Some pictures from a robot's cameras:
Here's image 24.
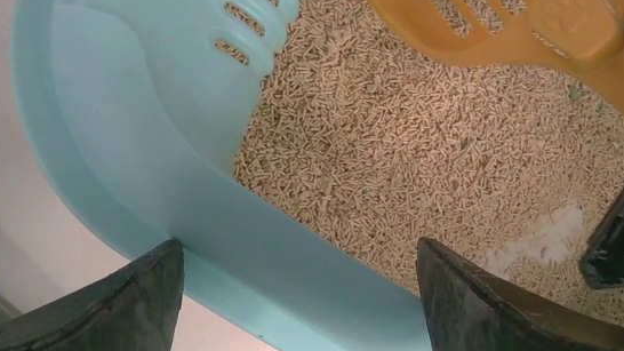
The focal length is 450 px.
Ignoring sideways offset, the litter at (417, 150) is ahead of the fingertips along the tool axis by 11 cm.
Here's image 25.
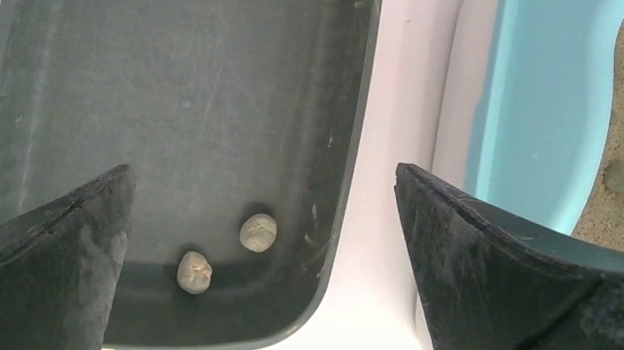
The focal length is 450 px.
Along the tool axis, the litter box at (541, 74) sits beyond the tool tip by 16 cm.
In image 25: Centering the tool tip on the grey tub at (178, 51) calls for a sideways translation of 7 cm to the left.
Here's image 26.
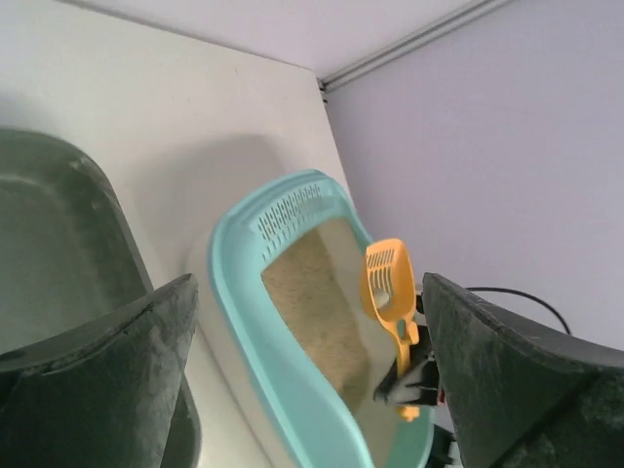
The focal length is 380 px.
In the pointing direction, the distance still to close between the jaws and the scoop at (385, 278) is 20 cm.
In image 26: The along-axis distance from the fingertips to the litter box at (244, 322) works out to 10 cm.
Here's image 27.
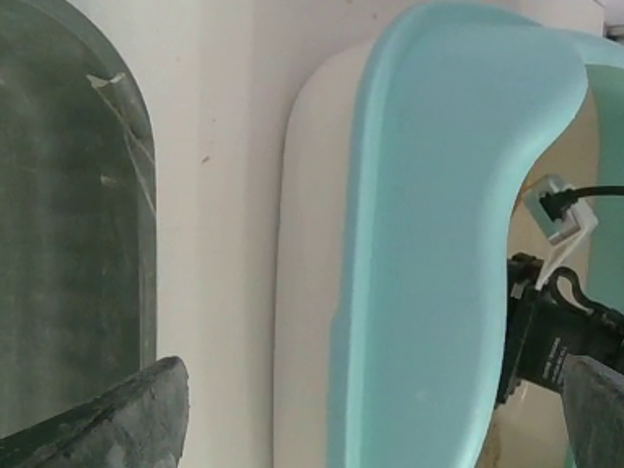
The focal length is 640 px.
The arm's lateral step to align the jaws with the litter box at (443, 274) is 3 cm to the right.
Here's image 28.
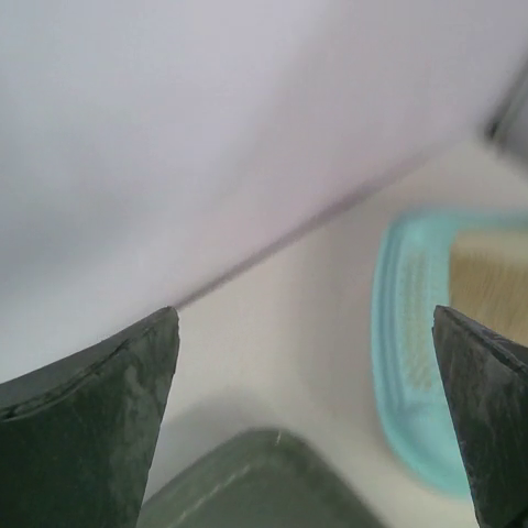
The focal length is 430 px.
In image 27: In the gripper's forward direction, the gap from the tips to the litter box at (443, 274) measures 13 cm.
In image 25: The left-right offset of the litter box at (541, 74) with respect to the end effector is 21 cm to the right.
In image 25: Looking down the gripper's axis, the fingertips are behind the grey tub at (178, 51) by 19 cm.
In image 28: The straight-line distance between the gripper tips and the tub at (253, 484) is 34 cm.
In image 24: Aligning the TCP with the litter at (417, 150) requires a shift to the right.
